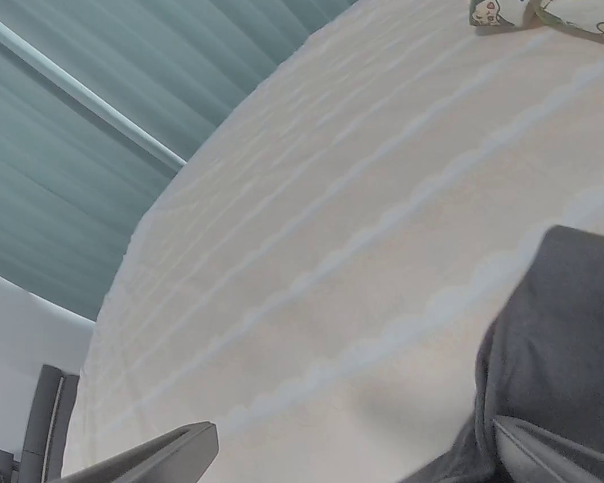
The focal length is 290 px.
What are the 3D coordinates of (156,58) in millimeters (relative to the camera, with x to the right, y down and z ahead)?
(-654, -810, 1164)

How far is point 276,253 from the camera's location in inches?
10.82

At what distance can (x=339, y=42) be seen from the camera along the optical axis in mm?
596

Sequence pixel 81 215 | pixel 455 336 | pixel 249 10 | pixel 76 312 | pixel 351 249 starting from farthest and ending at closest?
pixel 76 312 > pixel 81 215 > pixel 249 10 > pixel 351 249 > pixel 455 336

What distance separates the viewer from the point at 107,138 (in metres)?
1.338

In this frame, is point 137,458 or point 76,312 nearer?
point 137,458

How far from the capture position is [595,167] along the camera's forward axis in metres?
0.107

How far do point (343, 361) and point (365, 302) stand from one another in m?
0.038

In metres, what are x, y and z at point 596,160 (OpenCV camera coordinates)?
(0.150, -0.048, 0.107)

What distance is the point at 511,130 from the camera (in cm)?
15.8

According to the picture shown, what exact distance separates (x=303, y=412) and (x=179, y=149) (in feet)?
5.040

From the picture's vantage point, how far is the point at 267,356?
0.685 feet

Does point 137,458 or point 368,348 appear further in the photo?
point 368,348

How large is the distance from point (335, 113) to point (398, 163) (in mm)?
180

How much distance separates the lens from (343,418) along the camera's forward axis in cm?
14.0

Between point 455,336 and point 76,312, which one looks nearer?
point 455,336

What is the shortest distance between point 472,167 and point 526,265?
0.078 metres

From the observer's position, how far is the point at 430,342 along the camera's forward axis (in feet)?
0.424

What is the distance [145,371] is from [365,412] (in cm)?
36.7

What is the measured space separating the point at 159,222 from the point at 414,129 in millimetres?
830

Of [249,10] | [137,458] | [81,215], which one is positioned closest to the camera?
[137,458]

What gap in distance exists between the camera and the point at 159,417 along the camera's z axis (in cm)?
28.4

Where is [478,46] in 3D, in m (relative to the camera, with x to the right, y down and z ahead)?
(0.165, -0.199, 0.235)
